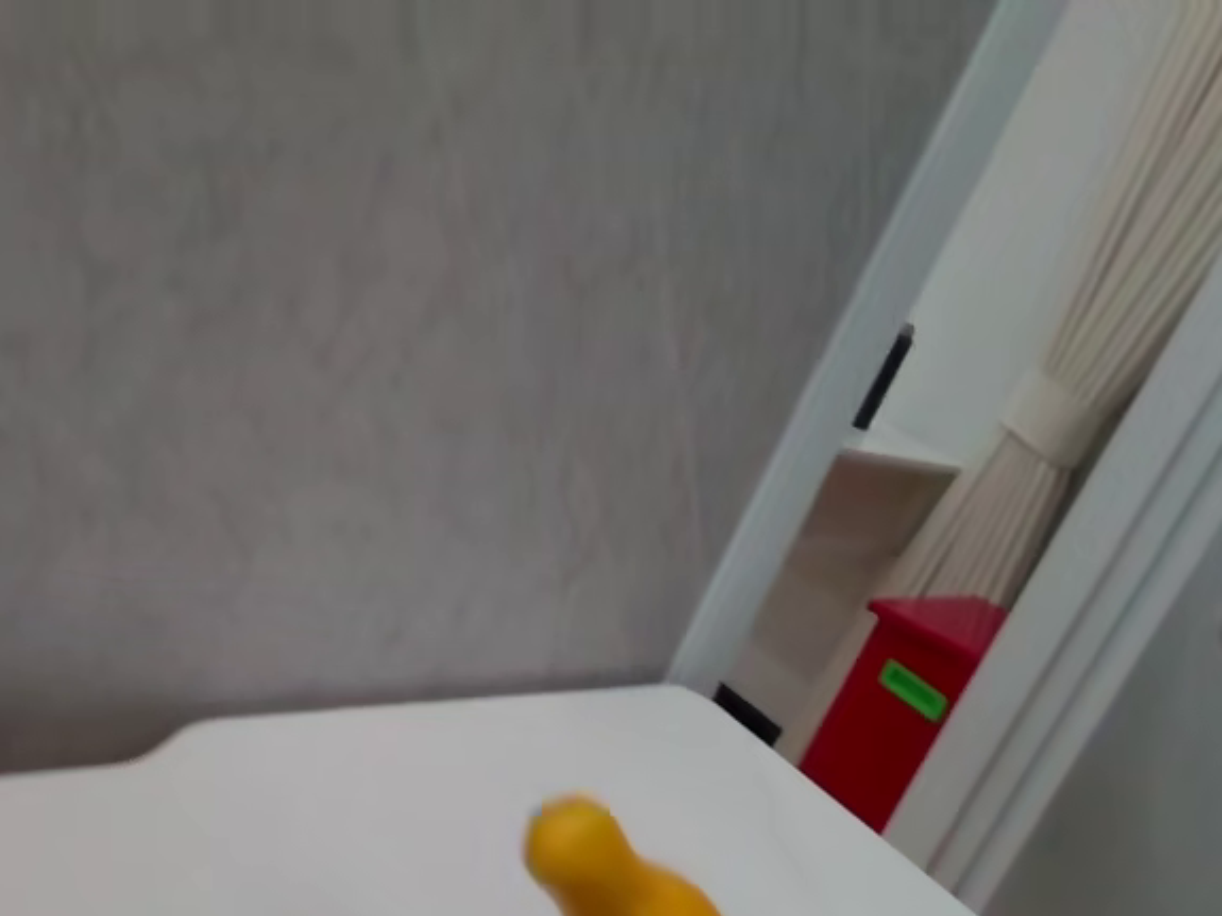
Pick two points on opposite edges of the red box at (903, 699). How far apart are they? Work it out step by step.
Real size ≈ 12.6 cm
Opposite edges: (850, 670), (943, 722)
Size in the image = √((943 − 850)² + (722 − 670)²) = 107 px
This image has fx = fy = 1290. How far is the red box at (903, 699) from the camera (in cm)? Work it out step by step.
Distance = focal length × real size ÷ size in the image = 1290 × 12.6 ÷ 107 = 151.9 cm
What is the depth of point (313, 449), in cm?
54.2
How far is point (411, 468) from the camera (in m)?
0.584
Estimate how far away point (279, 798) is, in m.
0.533
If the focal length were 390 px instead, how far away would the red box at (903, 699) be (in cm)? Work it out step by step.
Distance = focal length × real size ÷ size in the image = 390 × 12.6 ÷ 107 = 45.9 cm
